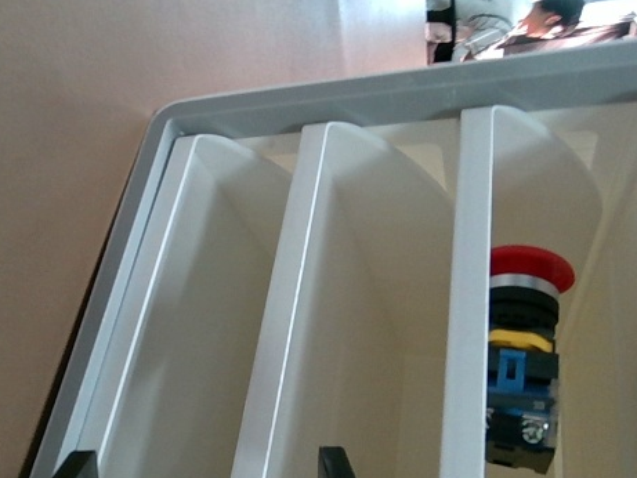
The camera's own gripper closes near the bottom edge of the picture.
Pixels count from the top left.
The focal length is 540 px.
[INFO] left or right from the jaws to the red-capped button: Right.
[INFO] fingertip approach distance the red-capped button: 4 cm.
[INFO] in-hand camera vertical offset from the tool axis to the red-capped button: 6 cm up.
